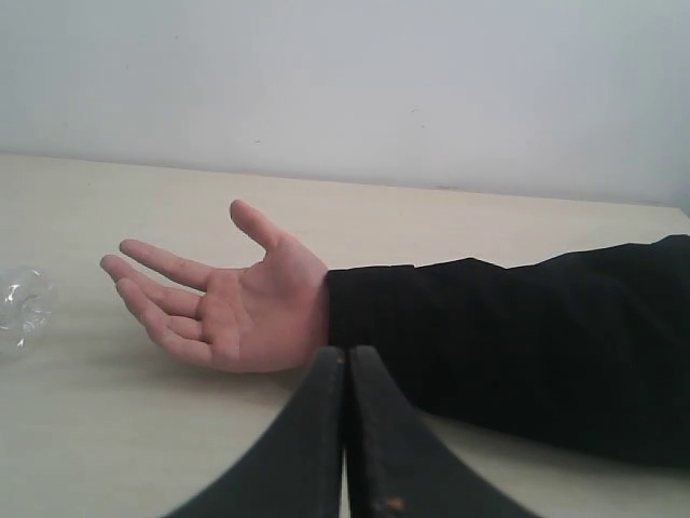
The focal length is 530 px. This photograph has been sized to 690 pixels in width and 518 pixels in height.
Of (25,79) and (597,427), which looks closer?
(597,427)

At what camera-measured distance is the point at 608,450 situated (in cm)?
32.2

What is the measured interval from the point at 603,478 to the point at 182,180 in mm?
532

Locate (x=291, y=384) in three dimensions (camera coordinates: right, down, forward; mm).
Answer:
(-37, 107, 386)

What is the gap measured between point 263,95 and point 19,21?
0.935ft

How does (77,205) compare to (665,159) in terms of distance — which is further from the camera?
(665,159)

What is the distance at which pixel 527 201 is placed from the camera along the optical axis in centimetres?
67.7

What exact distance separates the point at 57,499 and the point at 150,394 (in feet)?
0.271

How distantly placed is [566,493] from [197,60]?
1.856 ft

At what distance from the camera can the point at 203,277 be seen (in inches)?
14.69

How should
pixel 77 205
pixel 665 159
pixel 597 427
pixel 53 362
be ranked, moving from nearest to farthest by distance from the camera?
pixel 597 427, pixel 53 362, pixel 77 205, pixel 665 159

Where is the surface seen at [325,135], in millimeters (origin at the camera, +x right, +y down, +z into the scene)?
(-23, -130, 676)

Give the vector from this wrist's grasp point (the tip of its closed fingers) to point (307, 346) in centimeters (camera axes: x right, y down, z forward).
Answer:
(-2.5, 3.8, 22.8)

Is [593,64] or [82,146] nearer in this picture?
[593,64]

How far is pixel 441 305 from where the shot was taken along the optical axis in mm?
326

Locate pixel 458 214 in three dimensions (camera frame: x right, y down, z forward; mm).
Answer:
(138, -28, 634)

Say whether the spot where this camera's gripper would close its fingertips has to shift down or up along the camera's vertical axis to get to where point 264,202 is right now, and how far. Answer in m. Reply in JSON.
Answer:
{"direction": "up", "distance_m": 0.076}

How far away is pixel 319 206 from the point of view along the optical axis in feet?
2.054

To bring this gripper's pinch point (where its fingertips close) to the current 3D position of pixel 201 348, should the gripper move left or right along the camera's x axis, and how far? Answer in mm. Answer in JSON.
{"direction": "left", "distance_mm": 95}

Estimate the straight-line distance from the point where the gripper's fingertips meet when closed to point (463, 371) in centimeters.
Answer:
21.5

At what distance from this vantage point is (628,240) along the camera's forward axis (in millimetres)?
610

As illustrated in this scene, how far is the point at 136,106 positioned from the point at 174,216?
17.9 centimetres

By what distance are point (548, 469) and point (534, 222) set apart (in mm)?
344

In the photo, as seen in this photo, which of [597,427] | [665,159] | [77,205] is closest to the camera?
[597,427]

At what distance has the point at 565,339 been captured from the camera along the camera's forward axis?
31.3 centimetres

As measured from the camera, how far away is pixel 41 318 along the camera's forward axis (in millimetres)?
420

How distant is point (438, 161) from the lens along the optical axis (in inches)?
27.11
